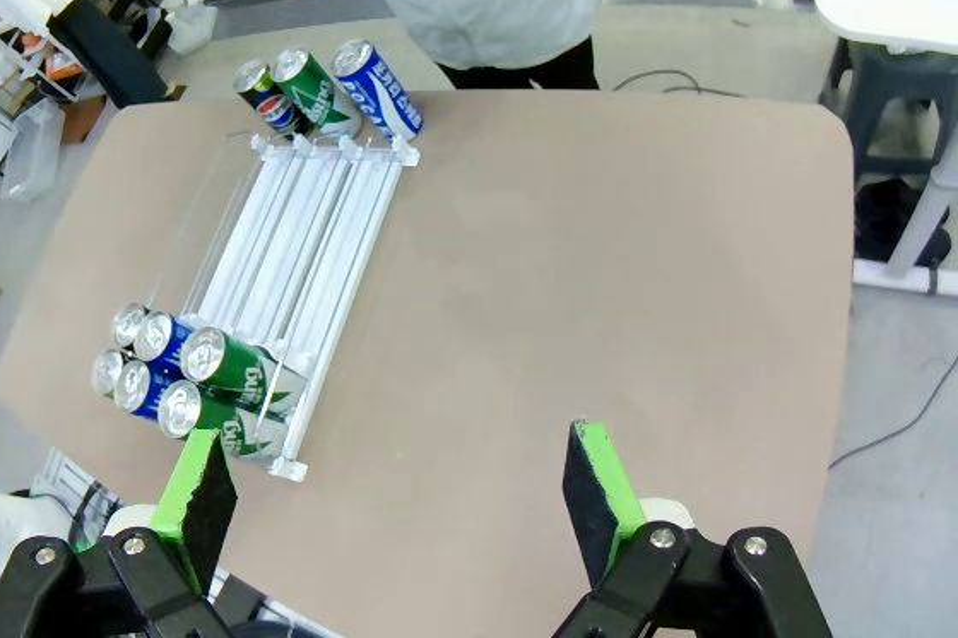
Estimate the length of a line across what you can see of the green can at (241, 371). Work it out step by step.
Actual size ≈ 5.4 cm
Edges: (228, 397), (255, 345)
Size in pixels = √((255 − 228)² + (397 − 345)²) = 59 px
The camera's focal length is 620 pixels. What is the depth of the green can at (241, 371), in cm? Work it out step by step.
Depth = focal length × actual size ÷ size in pixels = 620 × 5.4 ÷ 59 = 56.7 cm
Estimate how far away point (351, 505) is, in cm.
55.3
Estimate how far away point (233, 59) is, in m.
2.717
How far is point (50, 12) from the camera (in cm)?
194.6
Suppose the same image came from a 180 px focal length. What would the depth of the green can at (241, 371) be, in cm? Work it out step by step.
Depth = focal length × actual size ÷ size in pixels = 180 × 5.4 ÷ 59 = 16.5 cm
